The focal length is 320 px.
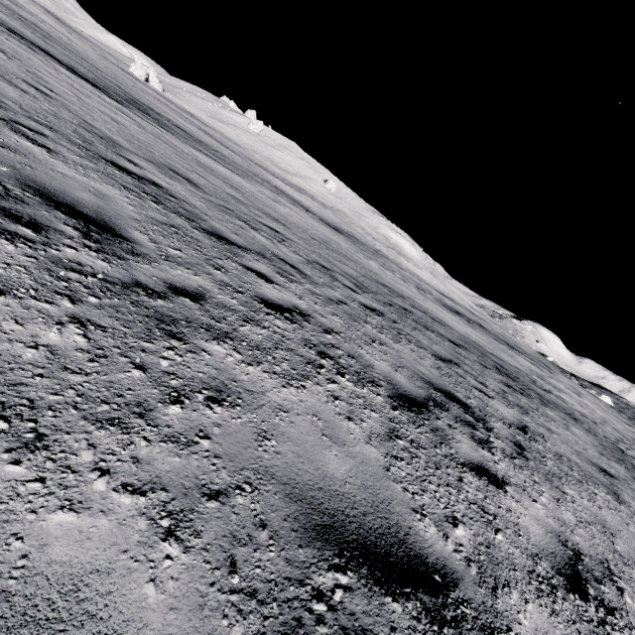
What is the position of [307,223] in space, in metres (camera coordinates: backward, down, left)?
(-18.14, -5.36, 0.60)

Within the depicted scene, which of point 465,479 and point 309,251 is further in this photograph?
point 309,251

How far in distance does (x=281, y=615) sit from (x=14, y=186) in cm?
411

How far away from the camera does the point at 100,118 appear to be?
872 cm

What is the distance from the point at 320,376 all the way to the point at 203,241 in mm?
2981

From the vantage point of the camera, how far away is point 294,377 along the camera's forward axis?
305 cm

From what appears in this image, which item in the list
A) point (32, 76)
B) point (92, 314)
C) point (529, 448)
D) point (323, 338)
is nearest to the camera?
point (92, 314)

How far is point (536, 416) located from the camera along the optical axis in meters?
8.71

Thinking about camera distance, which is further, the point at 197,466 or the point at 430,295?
the point at 430,295

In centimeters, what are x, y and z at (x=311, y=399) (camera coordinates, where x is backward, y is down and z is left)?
(-290, 75, 6)

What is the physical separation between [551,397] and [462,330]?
5.00m

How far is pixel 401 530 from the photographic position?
216cm

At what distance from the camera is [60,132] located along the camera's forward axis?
17.7 ft

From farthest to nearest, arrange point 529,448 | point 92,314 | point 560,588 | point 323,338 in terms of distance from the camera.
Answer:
point 529,448 → point 323,338 → point 560,588 → point 92,314

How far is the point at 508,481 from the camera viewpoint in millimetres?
3904

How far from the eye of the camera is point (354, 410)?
10.5ft

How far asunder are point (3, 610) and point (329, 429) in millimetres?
2028

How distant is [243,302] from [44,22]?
5635 centimetres

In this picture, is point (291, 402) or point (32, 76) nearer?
point (291, 402)

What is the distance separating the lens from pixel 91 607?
1.04 metres

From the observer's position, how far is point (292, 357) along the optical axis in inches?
133

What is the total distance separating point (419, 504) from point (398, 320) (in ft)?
21.8

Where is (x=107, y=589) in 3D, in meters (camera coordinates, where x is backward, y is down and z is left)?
(-1.10, 0.94, 0.73)
